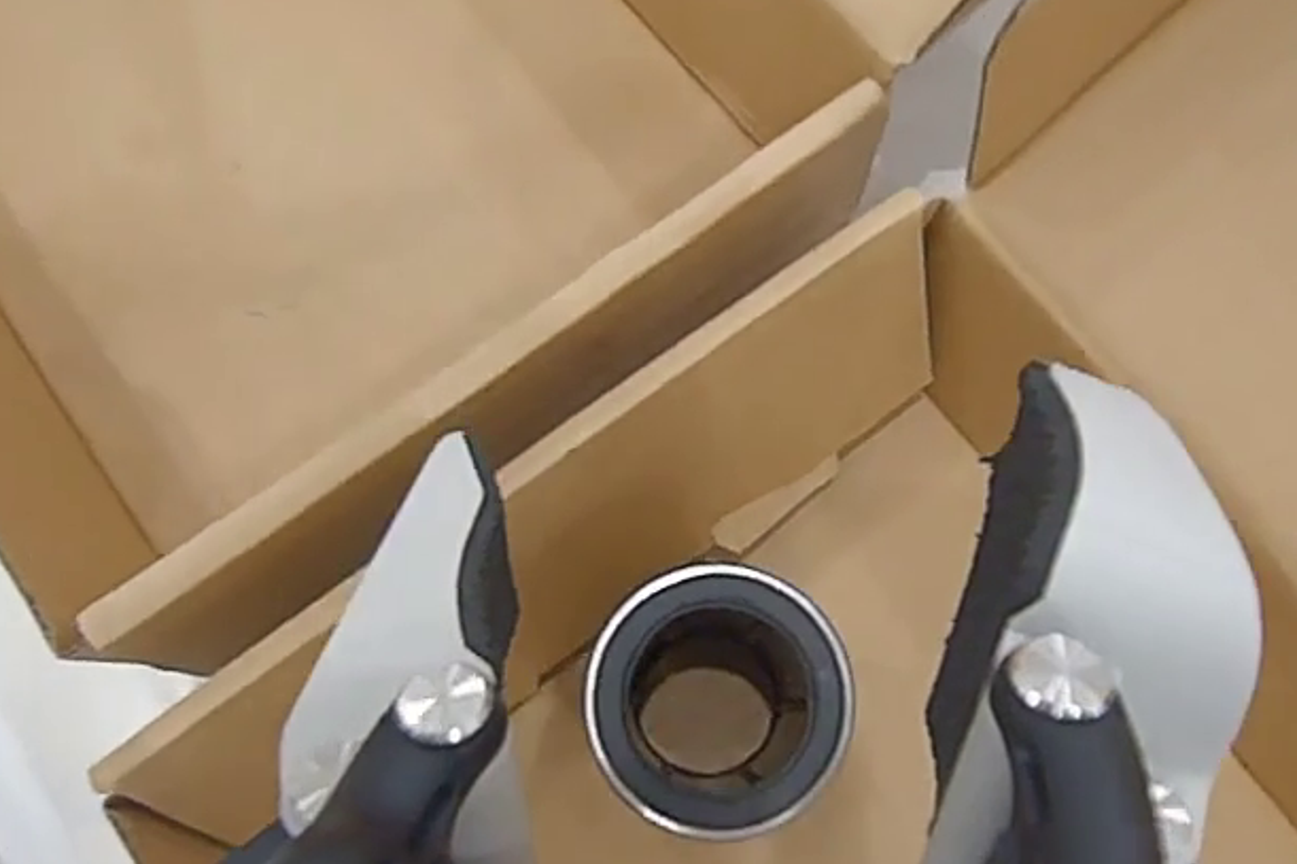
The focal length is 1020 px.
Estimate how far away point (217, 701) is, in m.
0.189
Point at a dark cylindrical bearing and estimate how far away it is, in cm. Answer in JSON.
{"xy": [739, 623], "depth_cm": 20.1}
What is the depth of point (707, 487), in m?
0.239
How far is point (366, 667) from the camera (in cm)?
9.4
